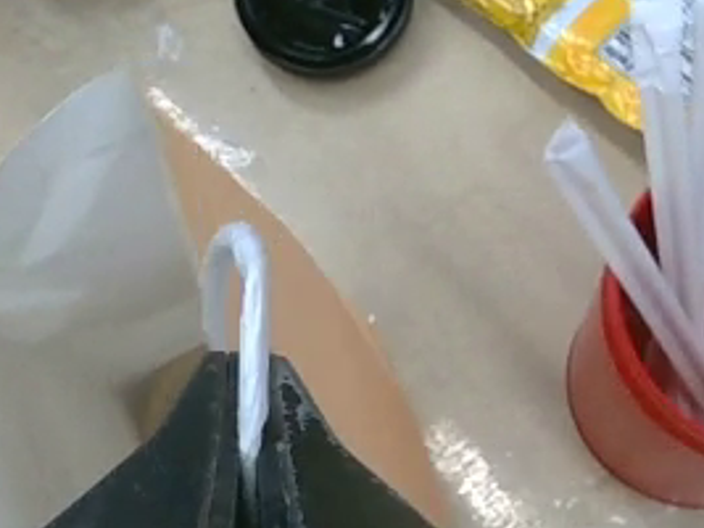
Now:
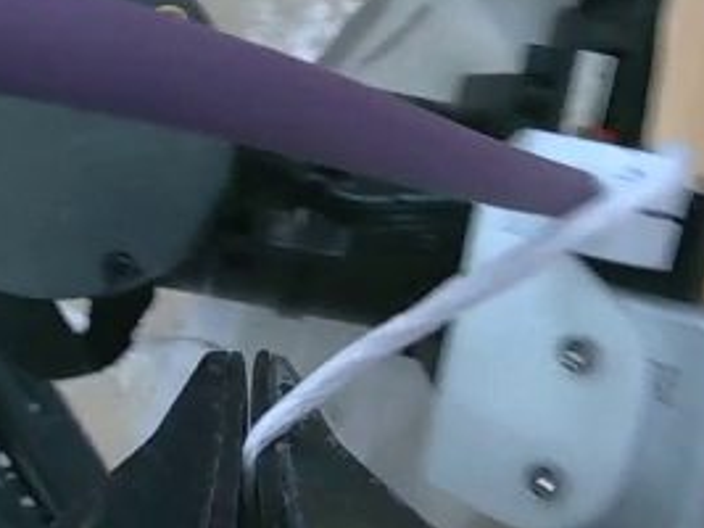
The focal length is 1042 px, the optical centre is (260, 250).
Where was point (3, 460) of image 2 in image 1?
out of view
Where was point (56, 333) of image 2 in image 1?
moved
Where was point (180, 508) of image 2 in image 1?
on the gripper
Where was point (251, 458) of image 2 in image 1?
on the gripper
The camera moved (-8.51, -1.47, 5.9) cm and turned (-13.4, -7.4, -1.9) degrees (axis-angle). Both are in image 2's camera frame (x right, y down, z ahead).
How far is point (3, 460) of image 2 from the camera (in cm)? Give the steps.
Same point in image 1: out of view, so can't triangulate
Estimated depth ≈ 50.1 cm
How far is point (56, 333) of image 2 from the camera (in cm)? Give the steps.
Same point in image 1: it moved, so can't triangulate
Estimated depth ≈ 18.6 cm
